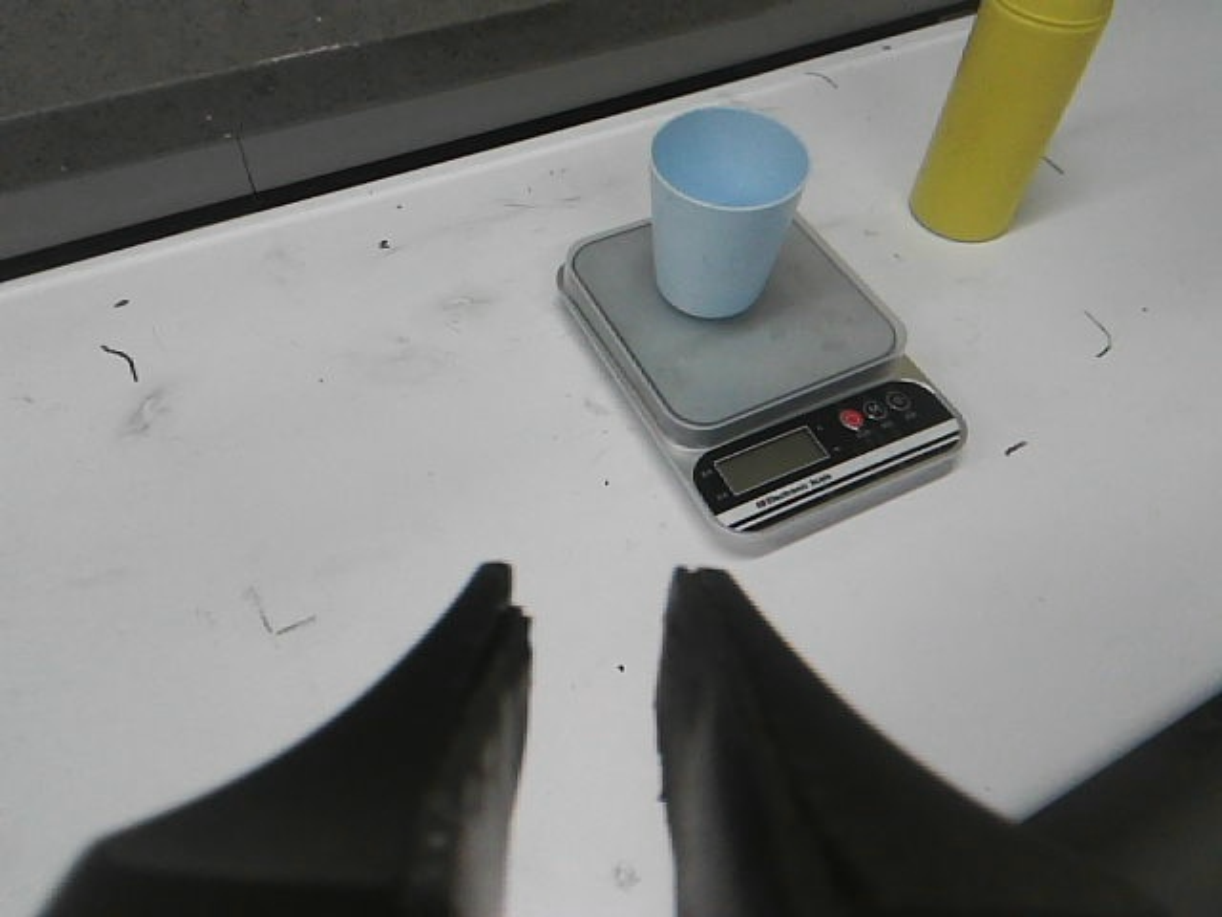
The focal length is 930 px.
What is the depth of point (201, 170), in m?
0.548
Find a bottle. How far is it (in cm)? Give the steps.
Pixel: (1028, 48)
Endpoints: (953, 84), (1052, 130)
Size in pixels = √((1052 − 953)² + (130 − 84)²) = 109 px
True size ≈ 5.9 cm
Depth = focal length × true size / size in pixels = 930 × 5.9 / 109 = 50.3 cm
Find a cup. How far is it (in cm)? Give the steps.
Pixel: (728, 167)
Endpoints: (730, 107), (730, 316)
Size in pixels = 316 − 107 = 209 px
True size ≈ 10.1 cm
Depth = focal length × true size / size in pixels = 930 × 10.1 / 209 = 44.9 cm
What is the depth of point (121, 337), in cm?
51.1
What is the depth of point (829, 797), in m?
0.072
